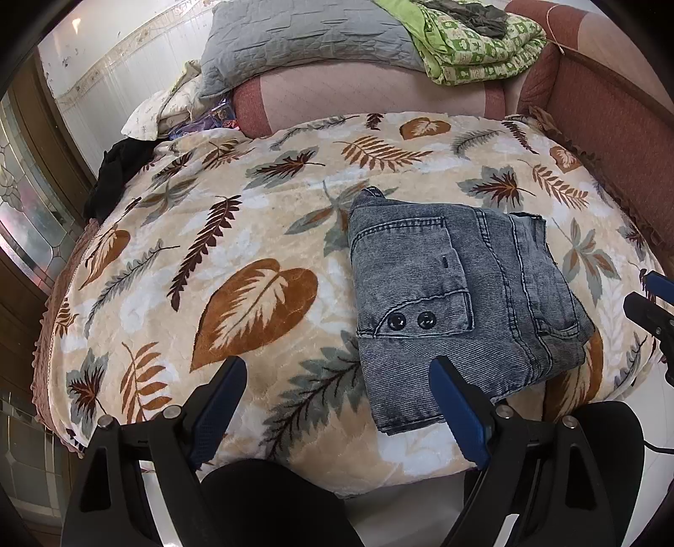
Which is the closer of the two, the surface at (334, 395) or the surface at (483, 103)? Answer in a sentence. Answer: When the surface at (334, 395) and the surface at (483, 103) are compared by distance to the camera, the closer is the surface at (334, 395).
Which of the two, the surface at (407, 330) or the surface at (399, 187), is further from the camera? Answer in a sentence. Answer: Looking at the surface at (407, 330) and the surface at (399, 187), the one further back is the surface at (399, 187).
how far away is the surface at (334, 395) from the surface at (550, 301)
Answer in a sentence. Answer: distance from the surface at (550, 301) to the surface at (334, 395) is roughly 226 mm
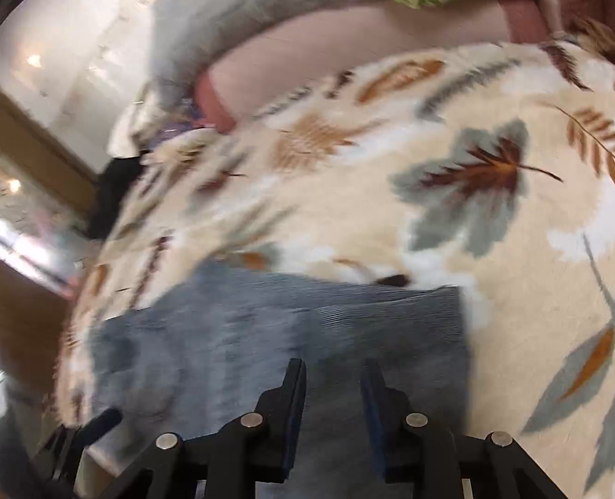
Which is the closer of the two, the surface at (525, 293) or the surface at (269, 420)? Answer in a sentence. Answer: When the surface at (525, 293) and the surface at (269, 420) are compared by distance to the camera, the closer is the surface at (269, 420).
Which of the two, the surface at (158, 136) or the surface at (459, 190), is further from the camera? Answer in a sentence. Answer: Looking at the surface at (158, 136) and the surface at (459, 190), the one further back is the surface at (158, 136).
how far away is the surface at (559, 191) from the surface at (479, 87)
Answer in a sentence. Answer: distance from the surface at (479, 87) to the surface at (559, 191) is roughly 195 mm
